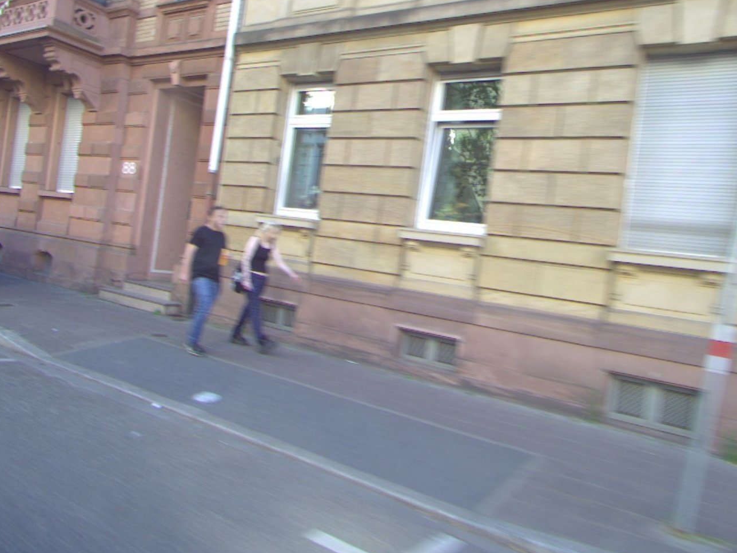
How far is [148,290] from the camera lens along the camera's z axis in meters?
10.6

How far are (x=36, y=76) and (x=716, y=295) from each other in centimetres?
1369

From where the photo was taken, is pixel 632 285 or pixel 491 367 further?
pixel 491 367

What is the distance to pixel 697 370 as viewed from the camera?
208 inches

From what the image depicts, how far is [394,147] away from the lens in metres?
7.60

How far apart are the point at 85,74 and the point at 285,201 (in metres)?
5.35

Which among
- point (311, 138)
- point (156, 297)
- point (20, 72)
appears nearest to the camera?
point (311, 138)

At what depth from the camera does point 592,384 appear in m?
5.86

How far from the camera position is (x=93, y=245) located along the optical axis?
11.5m

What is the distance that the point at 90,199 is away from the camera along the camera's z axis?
38.5 ft

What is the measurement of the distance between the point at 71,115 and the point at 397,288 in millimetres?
9392

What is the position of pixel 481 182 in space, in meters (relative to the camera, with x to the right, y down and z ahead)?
(2.63, -2.09, 12.85)

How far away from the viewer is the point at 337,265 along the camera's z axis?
8087 millimetres

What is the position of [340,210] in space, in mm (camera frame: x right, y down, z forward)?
(-386, -907, 8135)

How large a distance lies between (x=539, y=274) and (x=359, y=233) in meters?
2.66

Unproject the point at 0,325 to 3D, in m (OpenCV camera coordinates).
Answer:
(-4.80, 0.62, 7.89)

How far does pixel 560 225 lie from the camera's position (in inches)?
244

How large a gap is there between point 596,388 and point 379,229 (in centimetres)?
341

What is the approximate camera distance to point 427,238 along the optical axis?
7.09 metres

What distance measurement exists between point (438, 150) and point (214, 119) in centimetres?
421

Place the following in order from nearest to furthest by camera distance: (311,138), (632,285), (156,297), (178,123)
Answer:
(632,285) < (311,138) < (156,297) < (178,123)

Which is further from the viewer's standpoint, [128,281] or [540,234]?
[128,281]
